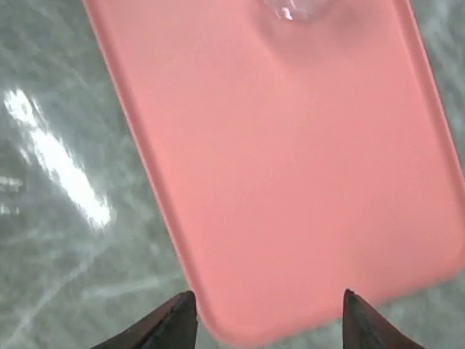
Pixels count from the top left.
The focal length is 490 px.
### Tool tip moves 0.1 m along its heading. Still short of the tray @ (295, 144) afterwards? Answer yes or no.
Yes.

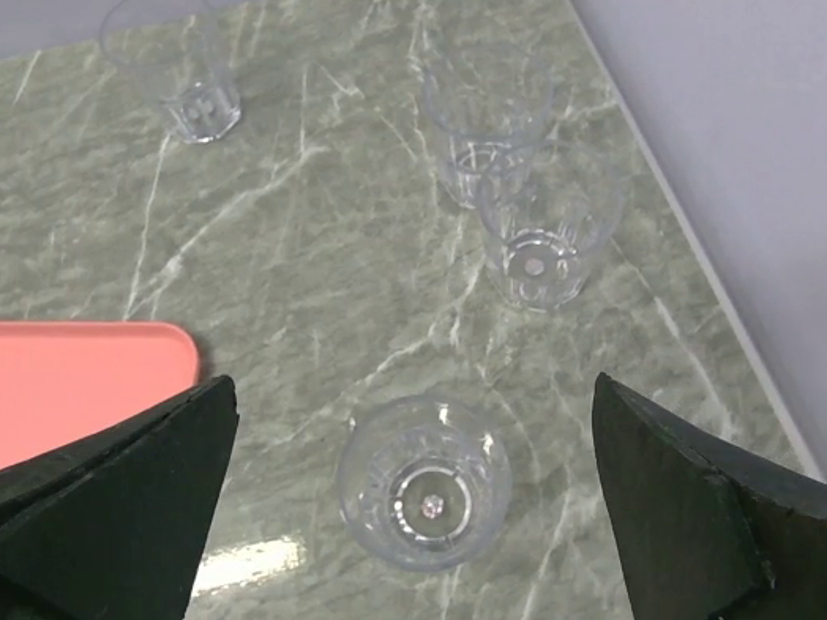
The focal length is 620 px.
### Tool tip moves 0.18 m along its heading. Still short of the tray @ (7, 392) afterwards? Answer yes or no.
No.

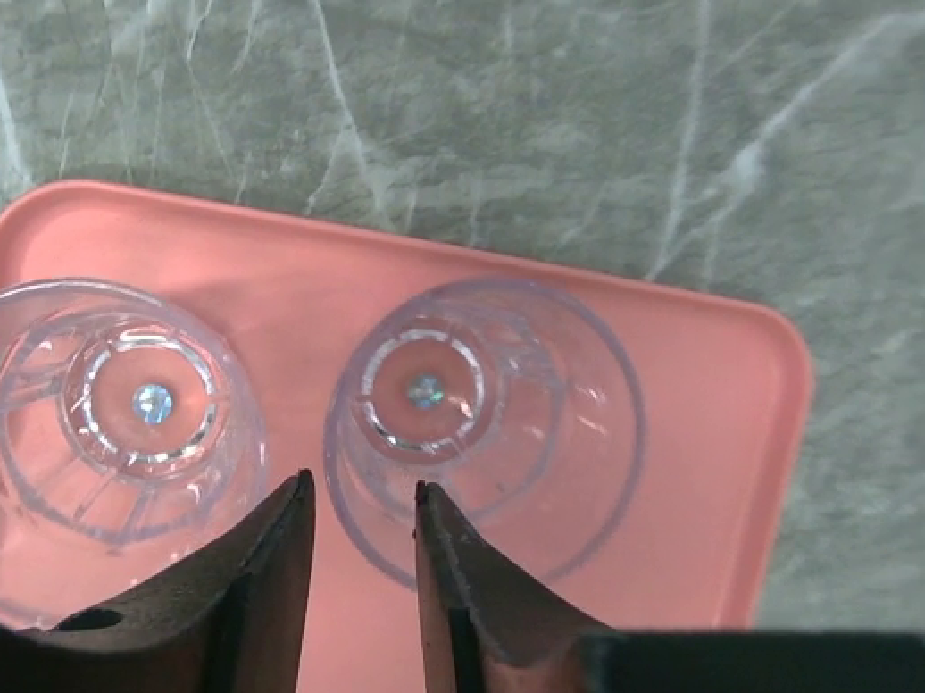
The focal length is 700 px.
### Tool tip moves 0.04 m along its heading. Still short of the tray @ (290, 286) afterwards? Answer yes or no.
Yes.

